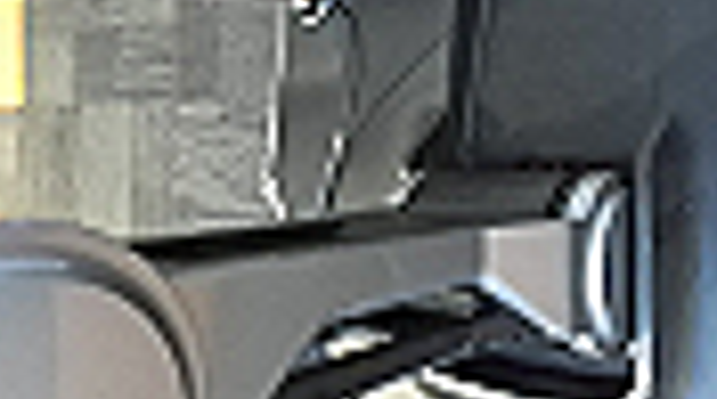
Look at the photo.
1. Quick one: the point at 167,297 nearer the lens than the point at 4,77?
yes
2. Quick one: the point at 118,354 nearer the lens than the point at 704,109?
yes
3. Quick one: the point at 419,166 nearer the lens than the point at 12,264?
no
